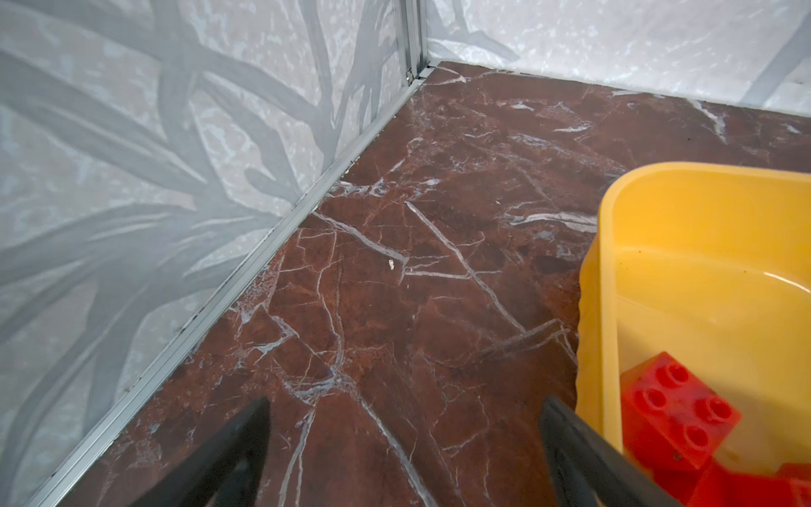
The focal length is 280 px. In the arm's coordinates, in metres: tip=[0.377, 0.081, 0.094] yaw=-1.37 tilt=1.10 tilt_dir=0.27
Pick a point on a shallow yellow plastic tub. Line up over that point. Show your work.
Shallow yellow plastic tub: at (697, 271)
Going straight down, the gripper lands at: (419, 440)
Error right in the image: about 0.188 m
Error up in the image: about 0.085 m
Image right, in the arm's axes = (cos(yaw), sin(yaw)) = (cos(-1.37), sin(-1.37)) = (0.199, -0.980)
Image up, in the arm's axes = (-sin(yaw), cos(yaw)) = (0.980, 0.199)
Move = error right * image right + error up * image up = 0.188 * (0.199, -0.980) + 0.085 * (0.980, 0.199) = (0.121, -0.167) m
New position = tip + move = (0.377, 0.081) + (0.121, -0.167) = (0.498, -0.086) m
Distance to move = sqrt(0.121^2 + (-0.167)^2) = 0.206 m
Lined up before moving (within 0.02 m)? 0.206 >= 0.02, so no
